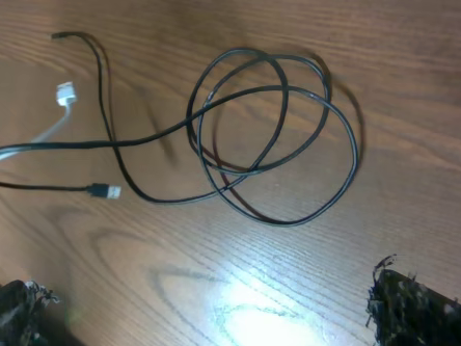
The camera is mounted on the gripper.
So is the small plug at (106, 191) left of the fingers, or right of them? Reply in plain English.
Confirmed: left.

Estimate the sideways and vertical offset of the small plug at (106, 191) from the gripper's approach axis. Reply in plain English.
You'd move 4.9 inches left and 5.2 inches down.

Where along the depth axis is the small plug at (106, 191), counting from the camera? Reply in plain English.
It's roughly 18.4 inches from the lens.

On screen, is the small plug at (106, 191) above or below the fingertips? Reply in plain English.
In the camera image, the small plug at (106, 191) is above the fingertips.

